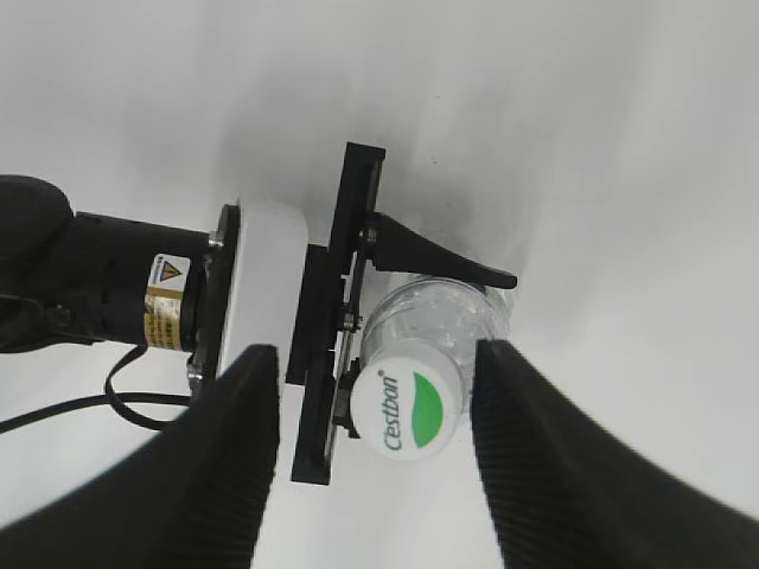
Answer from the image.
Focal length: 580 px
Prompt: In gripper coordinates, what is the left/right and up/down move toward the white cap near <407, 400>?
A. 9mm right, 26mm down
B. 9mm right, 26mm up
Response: A

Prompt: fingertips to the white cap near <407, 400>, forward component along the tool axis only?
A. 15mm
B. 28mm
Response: B

